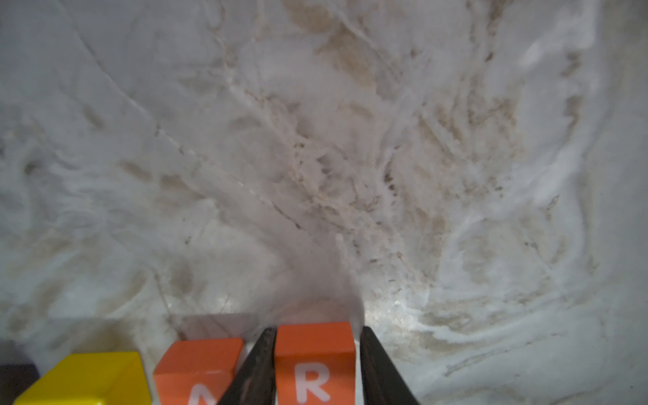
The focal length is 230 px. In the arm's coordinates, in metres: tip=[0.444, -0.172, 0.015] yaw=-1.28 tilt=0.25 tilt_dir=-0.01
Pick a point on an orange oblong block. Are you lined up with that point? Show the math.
Orange oblong block: at (194, 372)
Spot straight below the gripper: (320, 339)
Offset right in the image ≈ -0.046 m
Offset up in the image ≈ 0.000 m
Image right, in the arm's axes = (cos(yaw), sin(yaw)) = (cos(-1.28), sin(-1.28)) = (0.287, -0.958)
Image up, in the arm's axes = (-sin(yaw), cos(yaw)) = (0.958, 0.287)
Move = offset right × image right + offset up × image up = -0.046 × (0.287, -0.958) + 0.000 × (0.958, 0.287) = (-0.013, 0.044) m
Goal = tip + move = (0.444, -0.172) + (-0.013, 0.044) = (0.431, -0.128) m
Length of the move = √((-0.013)² + 0.044²) = 0.046 m
Lined up (within 0.02 m)? 0.046 ≥ 0.02, so no
